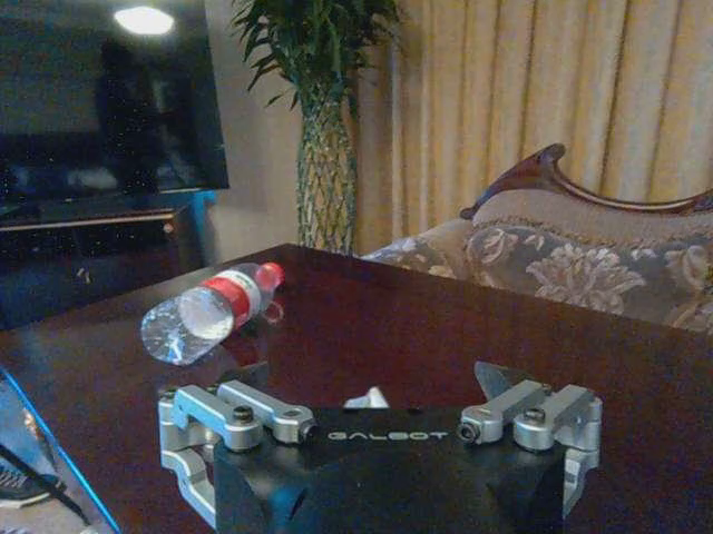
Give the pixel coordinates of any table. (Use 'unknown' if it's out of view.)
(468, 323)
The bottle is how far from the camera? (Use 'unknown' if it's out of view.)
approximately 0.41 m
